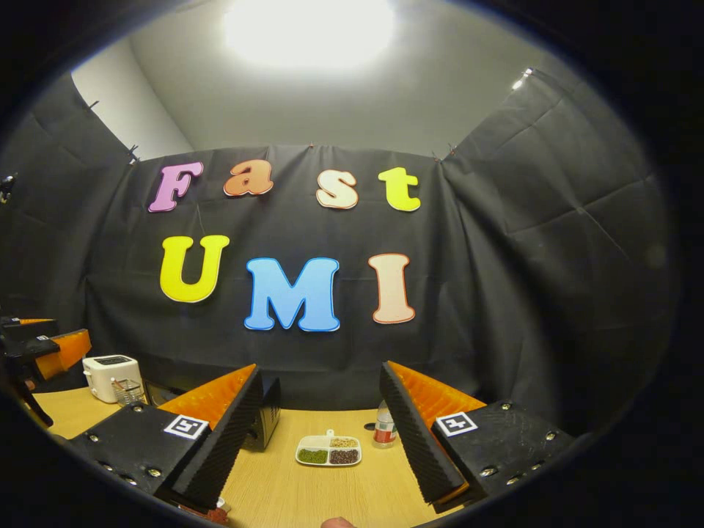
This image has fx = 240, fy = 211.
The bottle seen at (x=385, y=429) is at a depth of 42 cm.
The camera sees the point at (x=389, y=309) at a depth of 84 cm.
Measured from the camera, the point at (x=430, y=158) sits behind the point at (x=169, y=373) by 61 cm.
